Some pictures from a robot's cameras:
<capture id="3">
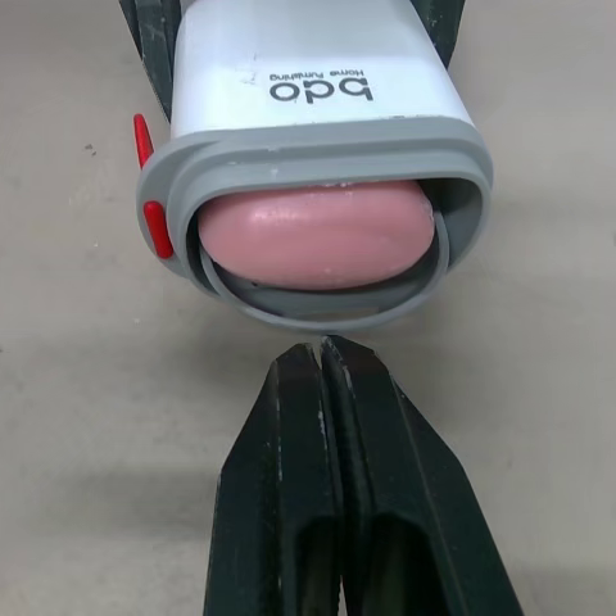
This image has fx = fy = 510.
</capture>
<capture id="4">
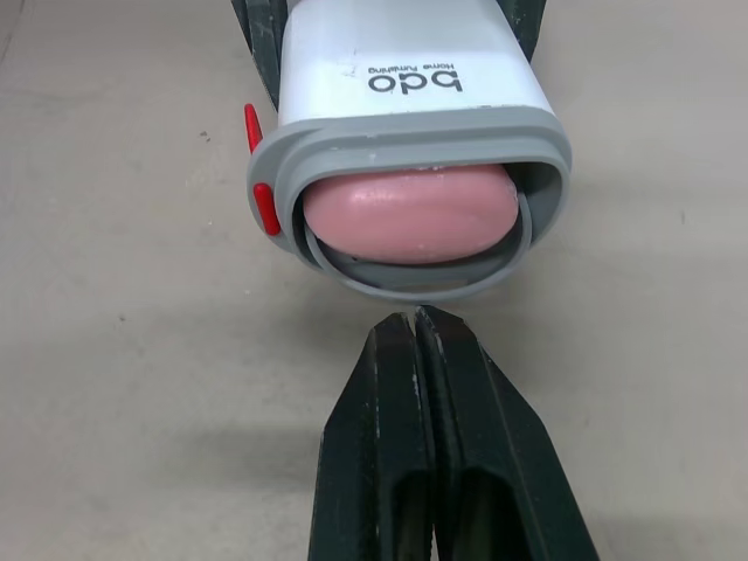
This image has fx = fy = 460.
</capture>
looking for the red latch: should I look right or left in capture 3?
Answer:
left
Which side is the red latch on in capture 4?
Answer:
left
